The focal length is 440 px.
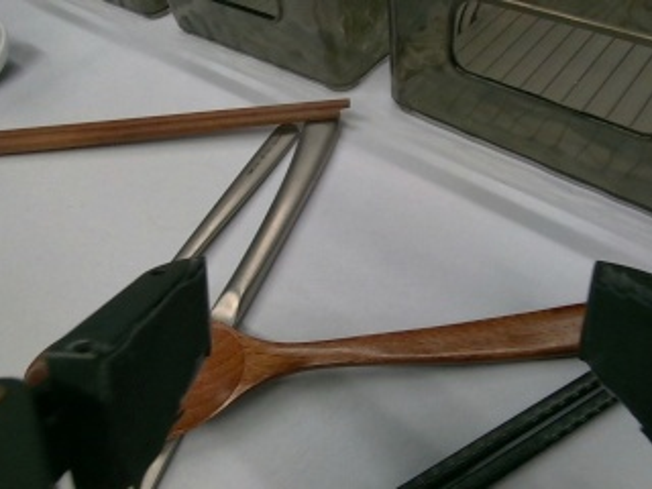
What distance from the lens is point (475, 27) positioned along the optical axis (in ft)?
0.788

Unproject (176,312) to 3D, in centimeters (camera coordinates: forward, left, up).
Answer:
(7.7, 2.5, -1.2)

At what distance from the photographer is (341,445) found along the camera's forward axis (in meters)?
0.133

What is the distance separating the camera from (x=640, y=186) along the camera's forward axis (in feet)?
0.499

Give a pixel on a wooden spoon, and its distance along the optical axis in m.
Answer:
(377, 347), 0.136 m

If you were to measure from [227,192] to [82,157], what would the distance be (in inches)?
3.74

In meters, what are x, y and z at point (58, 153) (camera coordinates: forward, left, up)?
(0.244, 0.143, 0.049)

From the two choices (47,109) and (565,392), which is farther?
(47,109)

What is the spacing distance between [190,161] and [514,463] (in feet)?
0.608

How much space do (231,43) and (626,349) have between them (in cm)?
26.0

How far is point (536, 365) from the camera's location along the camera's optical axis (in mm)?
134

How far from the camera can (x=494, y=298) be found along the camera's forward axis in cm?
14.9

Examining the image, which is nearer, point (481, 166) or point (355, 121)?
point (481, 166)

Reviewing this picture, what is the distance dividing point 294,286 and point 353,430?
57mm

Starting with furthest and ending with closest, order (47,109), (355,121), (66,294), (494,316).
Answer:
(47,109), (355,121), (66,294), (494,316)

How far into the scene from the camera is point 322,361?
0.444 feet

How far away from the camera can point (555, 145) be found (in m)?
0.164

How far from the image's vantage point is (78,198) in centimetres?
22.0
